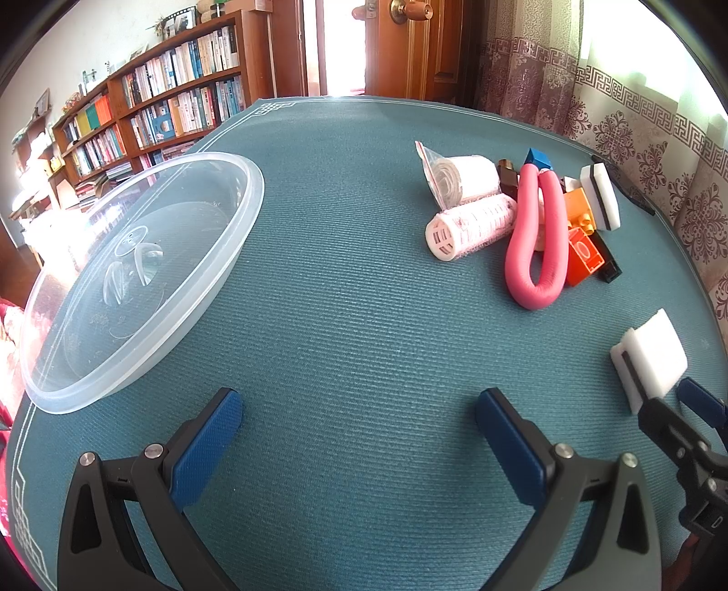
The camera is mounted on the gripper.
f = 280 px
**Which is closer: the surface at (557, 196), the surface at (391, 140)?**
Should be the surface at (557, 196).

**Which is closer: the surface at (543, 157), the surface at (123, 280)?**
Should be the surface at (123, 280).

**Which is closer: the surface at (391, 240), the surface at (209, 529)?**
Should be the surface at (209, 529).

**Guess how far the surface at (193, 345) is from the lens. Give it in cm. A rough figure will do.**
12 centimetres, roughly.

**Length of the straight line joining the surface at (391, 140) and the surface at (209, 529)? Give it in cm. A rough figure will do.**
Best guess: 34 centimetres.

